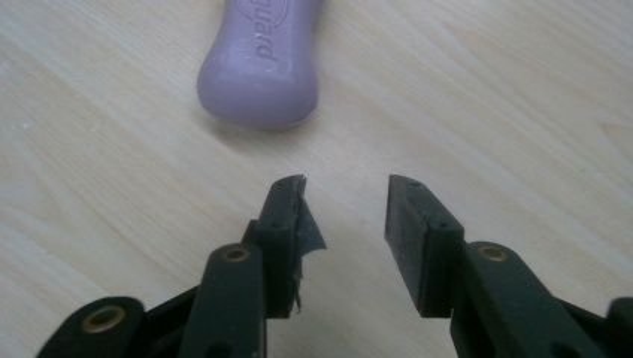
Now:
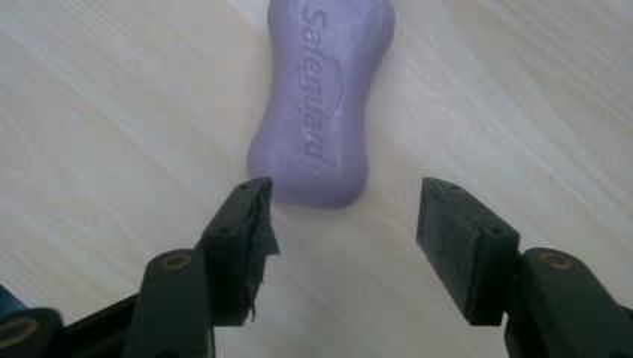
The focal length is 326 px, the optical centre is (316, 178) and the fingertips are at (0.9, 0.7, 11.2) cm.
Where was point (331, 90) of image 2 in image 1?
[279, 4]
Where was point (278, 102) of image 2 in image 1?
[230, 16]
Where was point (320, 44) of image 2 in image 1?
out of view
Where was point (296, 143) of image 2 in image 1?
[247, 45]
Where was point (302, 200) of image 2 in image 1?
[254, 105]
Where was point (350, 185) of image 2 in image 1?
[301, 88]
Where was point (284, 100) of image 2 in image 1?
[236, 12]
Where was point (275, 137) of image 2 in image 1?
[228, 43]
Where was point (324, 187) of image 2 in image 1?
[276, 86]
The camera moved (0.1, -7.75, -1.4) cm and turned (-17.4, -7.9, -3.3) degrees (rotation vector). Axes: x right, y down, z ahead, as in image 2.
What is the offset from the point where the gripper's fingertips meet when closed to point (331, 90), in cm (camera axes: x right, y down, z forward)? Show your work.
Same point in image 1: (279, 4)
Lens distortion: small
Without the rotation = (279, 4) rotated by (17.4, 7.9, 3.3) degrees = (337, -153)
Shift in y = -153 - 90 = -243 px
Pixels from centre = -153 - 178 = -331 px
Depth = (focal length * move down - pixels from centre * move ahead) / shift = (326 * (-7.75) - (-331) * (-1.4)) / (-243) = (-2526.5 - 463.4) / (-243) = -2989.9 / (-243) = 12.3 cm
Right of the camera = (x - centre x) * depth / focal length = (331 - 316) * 12.3 / 326 = 0.6 cm
Down from the camera = (y - centre y) * depth / focal length = (90 - 178) * 12.3 / 326 = -3.3 cm
Offset = (right, down, depth) - fingertips = (0.6, -3.3, 12.3) - (0.9, 0.7, 11.2) = (-0.3, -4.0, 1.1) cm
Is that point where the fingertips would close? no
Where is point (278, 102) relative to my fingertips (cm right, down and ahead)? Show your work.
Same point in image 1: (230, 16)
Lens distortion: small
Without the rotation = (230, 16) rotated by (17.4, 7.9, 3.3) degrees = (277, -132)
Shift in y = -132 - 102 = -234 px
Pixels from centre = -132 - 178 = -310 px
Depth = (focal length * move down - pixels from centre * move ahead) / shift = (326 * (-7.75) - (-310) * (-1.4)) / (-234) = (-2526.5 - 434) / (-234) = -2960.5 / (-234) = 12.7 cm
Right of the camera = (x - centre x) * depth / focal length = (278 - 316) * 12.7 / 326 = -1.5 cm
Down from the camera = (y - centre y) * depth / focal length = (102 - 178) * 12.7 / 326 = -3.0 cm
Offset = (right, down, depth) - fingertips = (-1.5, -3.0, 12.7) - (0.9, 0.7, 11.2) = (-2.4, -3.7, 1.5) cm
Is that point where the fingertips would close? no
